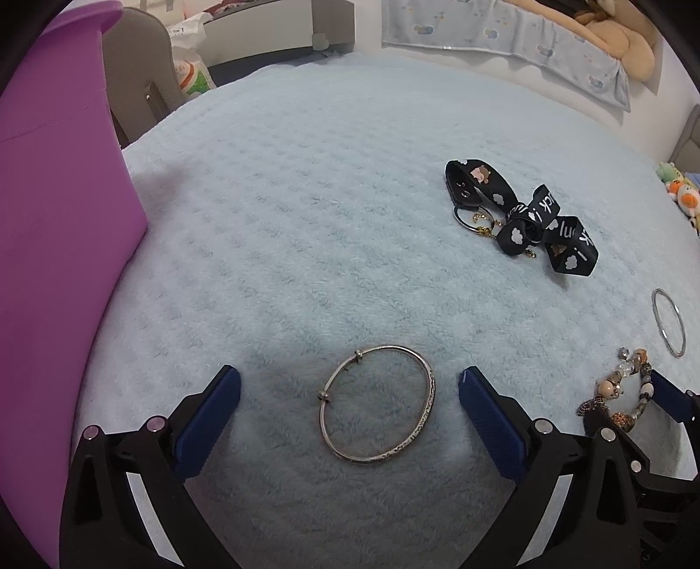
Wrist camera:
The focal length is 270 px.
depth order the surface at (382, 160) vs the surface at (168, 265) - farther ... the surface at (382, 160)
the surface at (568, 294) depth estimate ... 0.123 meters
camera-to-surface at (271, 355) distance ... 0.108 meters
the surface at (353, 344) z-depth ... 0.111 meters
